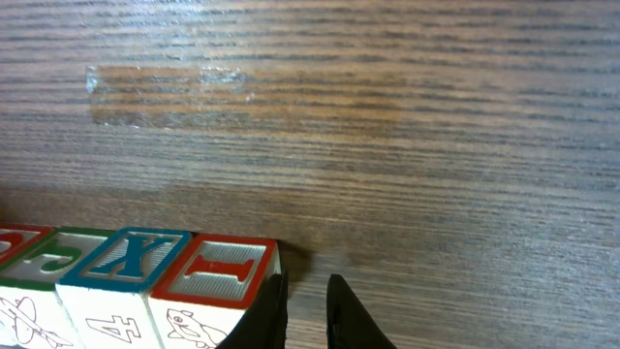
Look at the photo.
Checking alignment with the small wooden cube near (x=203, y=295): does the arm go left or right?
left

